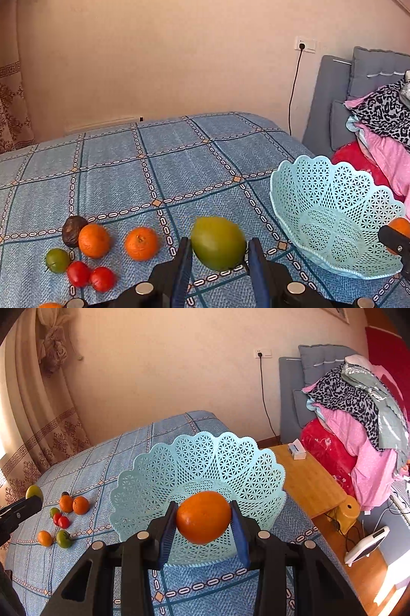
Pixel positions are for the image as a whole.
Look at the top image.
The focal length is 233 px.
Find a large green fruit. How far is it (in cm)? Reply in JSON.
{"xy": [217, 242], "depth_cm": 11.0}
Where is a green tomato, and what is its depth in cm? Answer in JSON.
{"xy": [57, 260], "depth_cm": 20.4}
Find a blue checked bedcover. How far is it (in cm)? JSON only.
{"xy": [153, 166], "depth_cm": 38.0}
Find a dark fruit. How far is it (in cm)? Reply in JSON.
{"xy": [73, 230], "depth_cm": 23.8}
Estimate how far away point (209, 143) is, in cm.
44.5
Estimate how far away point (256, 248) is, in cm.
10.6
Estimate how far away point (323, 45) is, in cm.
120.4
